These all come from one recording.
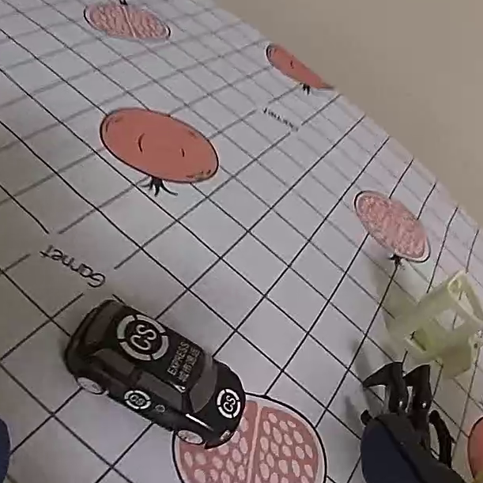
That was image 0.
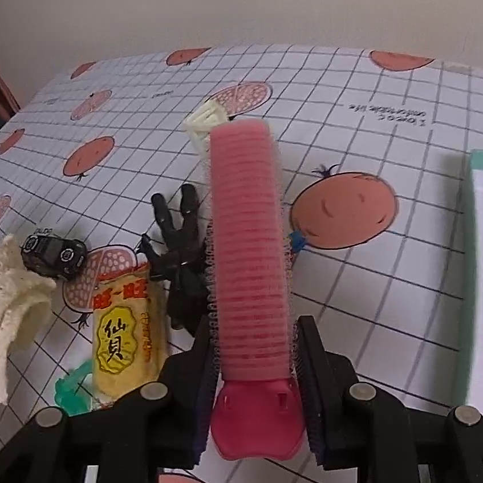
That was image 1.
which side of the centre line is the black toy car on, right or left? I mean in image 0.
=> left
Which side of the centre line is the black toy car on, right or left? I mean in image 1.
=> left
